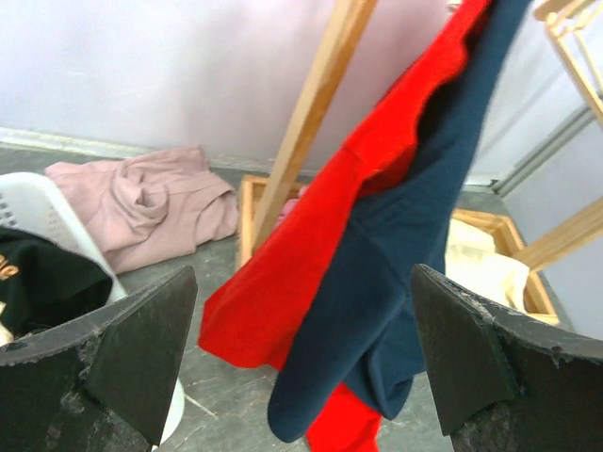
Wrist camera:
Prompt: quick q: the crumpled pink garment at <151, 202> farther from cam than the spot at <231, 333>? Reply YES or NO.
Response: YES

Prompt: I want to know how far the spot at <398, 109> is from the crumpled pink garment at <151, 202>. Report lengths in millimeters. A rough figure will do. Number only.
Response: 454

Prompt: Using depth, how far is the spot at <559, 285> from the spot at <415, 422>, in millimeters? A rough figure will do. Number only.
Response: 508

